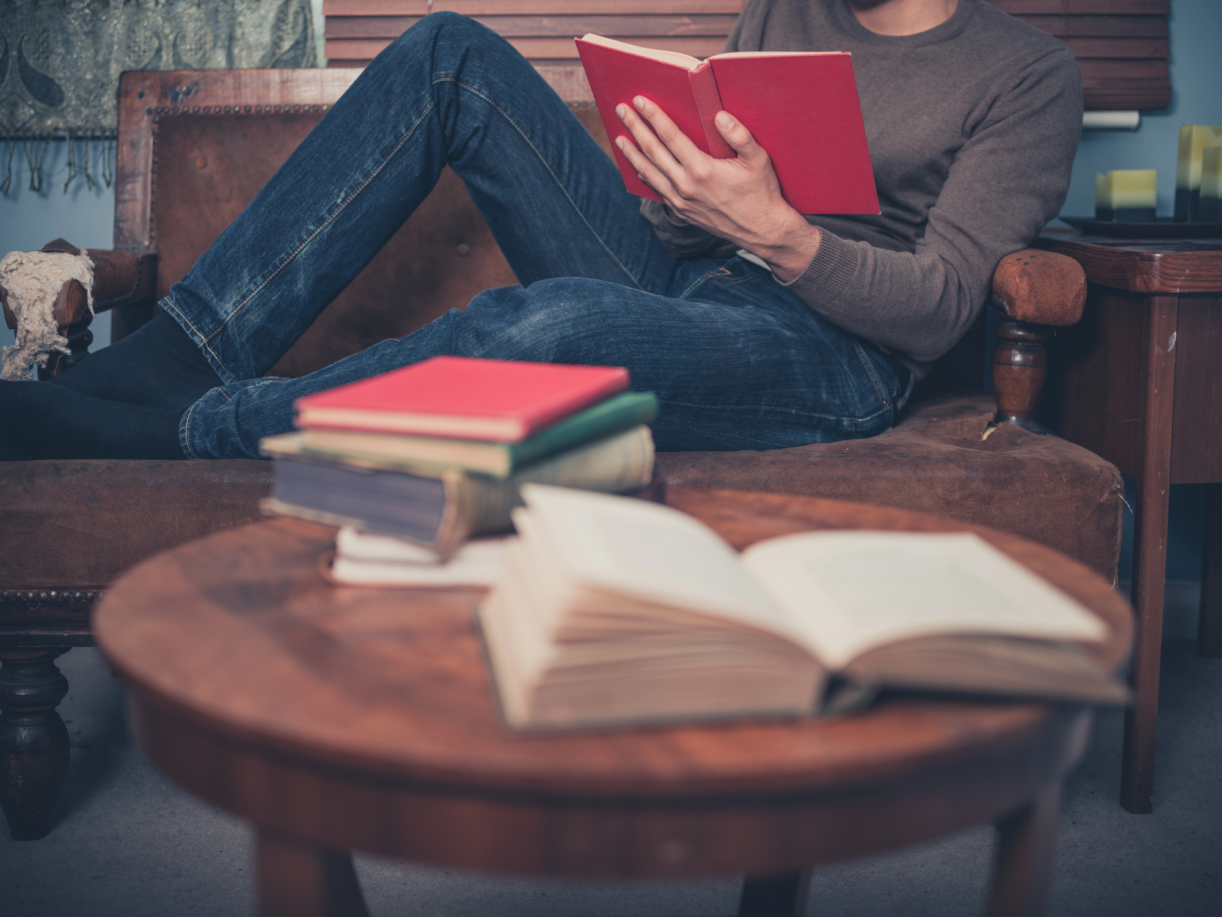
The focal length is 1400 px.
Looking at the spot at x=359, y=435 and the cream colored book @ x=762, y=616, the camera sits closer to the cream colored book @ x=762, y=616.
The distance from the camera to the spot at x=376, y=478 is 73.9 cm.
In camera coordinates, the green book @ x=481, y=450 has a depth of 71.6 cm.
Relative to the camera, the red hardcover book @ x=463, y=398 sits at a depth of 74.9 cm.
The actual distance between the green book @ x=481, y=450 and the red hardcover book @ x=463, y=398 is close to 4.5 cm.
